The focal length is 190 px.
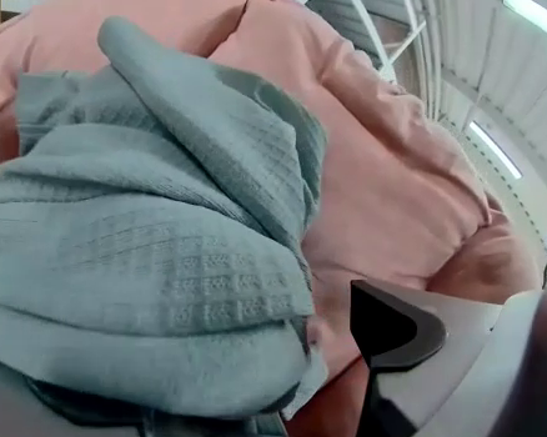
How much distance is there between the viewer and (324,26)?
13.3cm

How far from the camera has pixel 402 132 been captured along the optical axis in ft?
0.454

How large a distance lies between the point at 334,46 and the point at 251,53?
0.253ft

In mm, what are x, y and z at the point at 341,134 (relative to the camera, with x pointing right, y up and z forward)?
(56, 66, 140)

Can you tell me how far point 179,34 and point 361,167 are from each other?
20.9 cm

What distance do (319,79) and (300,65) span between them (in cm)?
2.0

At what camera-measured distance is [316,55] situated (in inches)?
5.09

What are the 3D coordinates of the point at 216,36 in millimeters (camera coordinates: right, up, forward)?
(-54, 191, 138)

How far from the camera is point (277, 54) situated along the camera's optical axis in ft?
0.415

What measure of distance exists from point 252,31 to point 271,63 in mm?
46

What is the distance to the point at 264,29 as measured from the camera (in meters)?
0.123

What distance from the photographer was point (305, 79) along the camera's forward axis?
0.132 metres

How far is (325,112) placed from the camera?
0.138 meters

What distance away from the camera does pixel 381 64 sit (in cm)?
115.6

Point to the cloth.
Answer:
(131,249)
